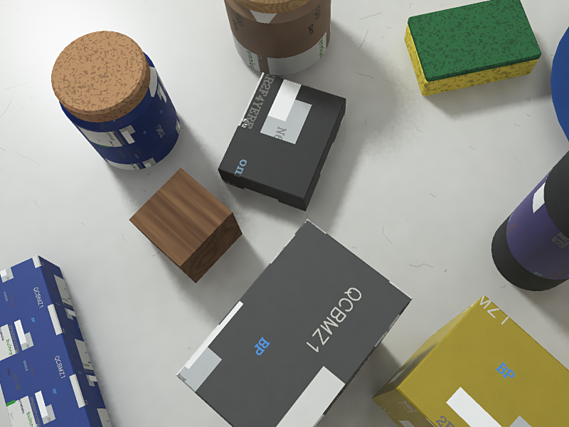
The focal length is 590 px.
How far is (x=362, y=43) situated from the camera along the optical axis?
518mm

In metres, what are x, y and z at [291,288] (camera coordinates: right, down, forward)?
(0.003, 0.036, 0.281)

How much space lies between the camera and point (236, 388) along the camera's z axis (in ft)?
0.88

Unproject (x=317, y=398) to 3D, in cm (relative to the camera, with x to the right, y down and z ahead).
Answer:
(1.5, 8.3, 26.4)

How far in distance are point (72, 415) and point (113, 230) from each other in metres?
0.15

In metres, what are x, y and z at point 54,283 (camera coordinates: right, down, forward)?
(-0.171, 0.052, 0.440)

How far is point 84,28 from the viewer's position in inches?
21.36

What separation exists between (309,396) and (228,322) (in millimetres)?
50

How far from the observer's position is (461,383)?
0.27 metres

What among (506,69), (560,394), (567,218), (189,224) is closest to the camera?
(560,394)

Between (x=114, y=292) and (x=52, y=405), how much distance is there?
0.313 ft

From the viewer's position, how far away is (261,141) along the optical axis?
462 millimetres

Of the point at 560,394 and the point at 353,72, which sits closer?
the point at 560,394

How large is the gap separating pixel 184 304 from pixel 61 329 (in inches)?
3.51

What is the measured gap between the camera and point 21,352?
410mm

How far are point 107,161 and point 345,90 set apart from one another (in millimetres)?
207

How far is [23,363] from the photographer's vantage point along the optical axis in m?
0.41

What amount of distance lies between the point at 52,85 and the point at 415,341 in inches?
12.42

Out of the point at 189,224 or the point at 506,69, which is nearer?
the point at 189,224

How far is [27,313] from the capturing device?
418 mm

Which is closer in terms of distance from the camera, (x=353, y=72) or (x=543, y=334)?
(x=543, y=334)

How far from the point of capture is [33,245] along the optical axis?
477 mm

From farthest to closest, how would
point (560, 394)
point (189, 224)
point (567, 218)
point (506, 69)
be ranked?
point (506, 69)
point (189, 224)
point (567, 218)
point (560, 394)
